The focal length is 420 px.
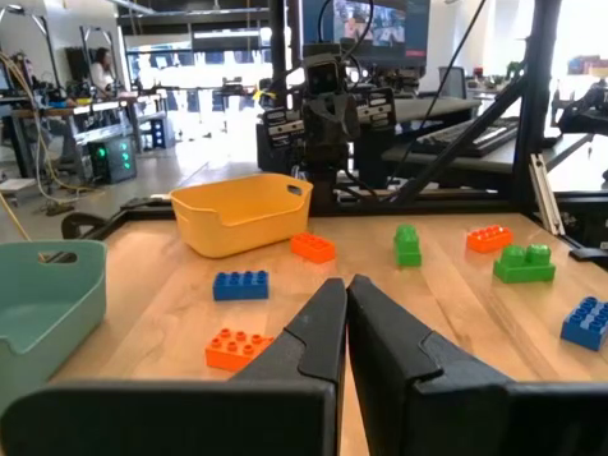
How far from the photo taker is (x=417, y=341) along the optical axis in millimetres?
70

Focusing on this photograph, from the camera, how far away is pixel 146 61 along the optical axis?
499.1 cm

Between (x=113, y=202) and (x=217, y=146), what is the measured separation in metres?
2.04

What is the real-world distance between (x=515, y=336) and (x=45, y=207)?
167.79 inches

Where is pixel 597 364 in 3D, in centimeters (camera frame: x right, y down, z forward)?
(25.4, 11.8, 35.1)

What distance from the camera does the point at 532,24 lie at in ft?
2.13

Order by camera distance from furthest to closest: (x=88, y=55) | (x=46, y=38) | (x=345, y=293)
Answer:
(x=88, y=55)
(x=46, y=38)
(x=345, y=293)

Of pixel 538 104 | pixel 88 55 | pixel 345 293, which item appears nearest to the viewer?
pixel 345 293

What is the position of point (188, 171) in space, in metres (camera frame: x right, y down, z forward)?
(-1.305, -0.634, 4.701)

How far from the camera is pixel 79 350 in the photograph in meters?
0.40

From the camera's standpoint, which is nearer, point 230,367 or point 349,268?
point 230,367

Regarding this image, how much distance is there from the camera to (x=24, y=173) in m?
4.36

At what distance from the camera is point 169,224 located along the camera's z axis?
2.421 feet

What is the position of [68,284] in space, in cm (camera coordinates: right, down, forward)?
(-26.2, 6.3, 45.9)

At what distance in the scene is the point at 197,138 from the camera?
5.44 meters

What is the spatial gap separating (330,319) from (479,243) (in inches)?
22.02

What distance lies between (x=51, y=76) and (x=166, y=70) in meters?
1.23

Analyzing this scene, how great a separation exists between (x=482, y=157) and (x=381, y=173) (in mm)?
235

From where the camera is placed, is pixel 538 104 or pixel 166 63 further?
pixel 166 63

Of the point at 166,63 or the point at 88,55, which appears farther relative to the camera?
the point at 166,63

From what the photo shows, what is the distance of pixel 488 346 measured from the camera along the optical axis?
38.2cm

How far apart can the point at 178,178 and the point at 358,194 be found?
3.92 m

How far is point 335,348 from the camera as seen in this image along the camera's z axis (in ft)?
0.23
